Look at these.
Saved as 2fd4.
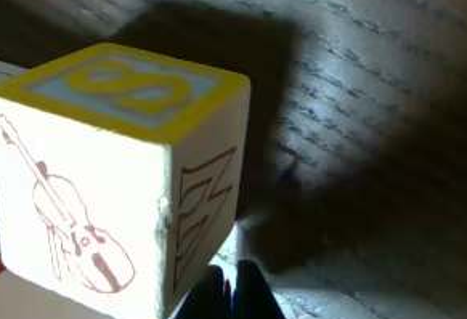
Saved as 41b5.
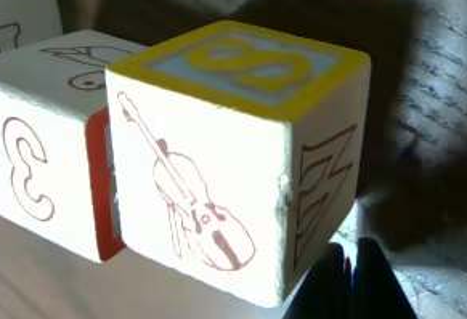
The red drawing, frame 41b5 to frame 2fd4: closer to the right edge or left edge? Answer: Left edge
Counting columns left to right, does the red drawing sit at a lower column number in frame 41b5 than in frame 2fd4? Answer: No
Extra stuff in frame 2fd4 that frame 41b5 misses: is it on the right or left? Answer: Right
